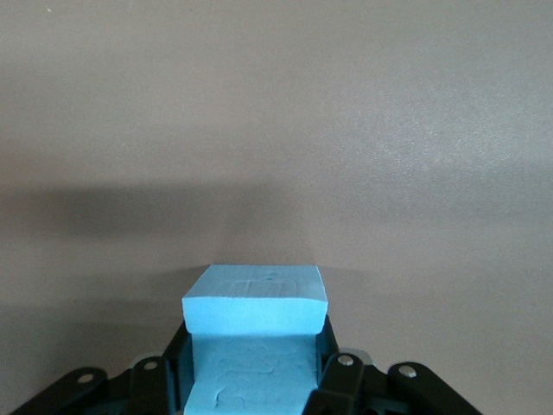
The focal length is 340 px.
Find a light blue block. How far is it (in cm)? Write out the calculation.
Pixel: (235, 300)
Edges: (182, 300), (327, 300)
Size in pixels = 327 - 182 = 145 px
Actual size ~ 5.7 cm
Distance from the camera = focal length * actual size / size in pixels = 340 * 5.7 / 145 = 13.4 cm
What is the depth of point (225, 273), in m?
0.172
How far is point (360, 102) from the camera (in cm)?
18.2
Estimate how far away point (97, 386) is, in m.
0.102
